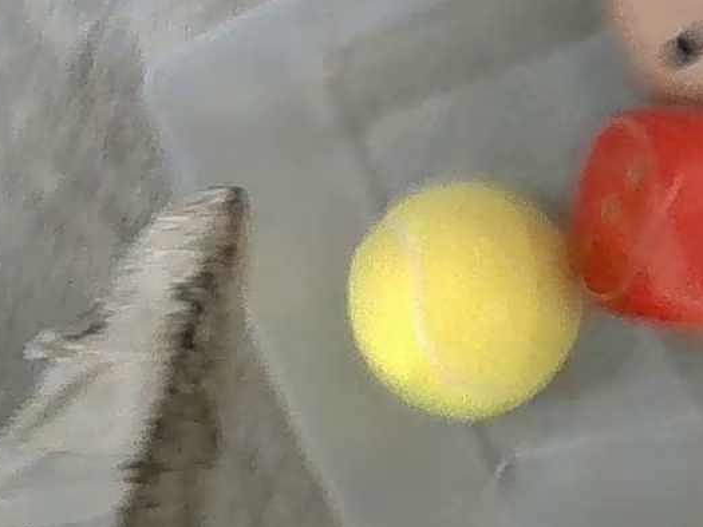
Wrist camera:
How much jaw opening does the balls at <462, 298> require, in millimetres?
65
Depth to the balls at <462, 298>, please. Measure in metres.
0.23
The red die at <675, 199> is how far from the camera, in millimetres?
209
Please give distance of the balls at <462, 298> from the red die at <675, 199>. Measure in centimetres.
6
